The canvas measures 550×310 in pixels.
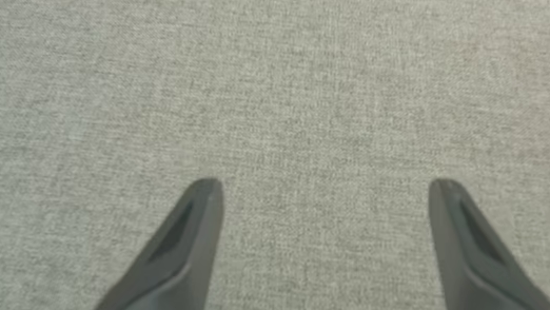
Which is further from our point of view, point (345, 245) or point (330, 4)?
point (330, 4)

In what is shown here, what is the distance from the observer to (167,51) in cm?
18.6

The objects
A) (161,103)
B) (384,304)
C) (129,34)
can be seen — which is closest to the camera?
(384,304)

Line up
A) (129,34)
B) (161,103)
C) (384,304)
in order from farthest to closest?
1. (129,34)
2. (161,103)
3. (384,304)

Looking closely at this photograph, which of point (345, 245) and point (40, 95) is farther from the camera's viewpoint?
point (40, 95)

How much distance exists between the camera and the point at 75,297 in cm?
13.4

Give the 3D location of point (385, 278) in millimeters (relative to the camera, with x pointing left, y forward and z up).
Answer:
(-30, 137, -34)

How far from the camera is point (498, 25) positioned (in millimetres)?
200

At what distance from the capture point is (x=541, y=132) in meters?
0.166

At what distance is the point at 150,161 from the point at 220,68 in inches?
1.75

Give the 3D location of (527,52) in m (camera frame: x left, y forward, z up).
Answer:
(-0.096, 0.190, 0.039)

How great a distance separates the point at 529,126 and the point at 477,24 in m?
0.053

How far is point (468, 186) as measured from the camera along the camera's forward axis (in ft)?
0.505

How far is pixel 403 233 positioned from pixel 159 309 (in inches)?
3.40

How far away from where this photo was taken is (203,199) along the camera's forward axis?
0.098 meters

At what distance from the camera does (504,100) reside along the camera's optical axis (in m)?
0.175

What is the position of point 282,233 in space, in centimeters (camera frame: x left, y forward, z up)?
(-0.2, 14.5, -2.2)

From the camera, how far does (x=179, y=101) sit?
17.1 cm

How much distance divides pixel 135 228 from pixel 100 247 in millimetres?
10

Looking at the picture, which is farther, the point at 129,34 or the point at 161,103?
the point at 129,34

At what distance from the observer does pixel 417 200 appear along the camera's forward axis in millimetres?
151
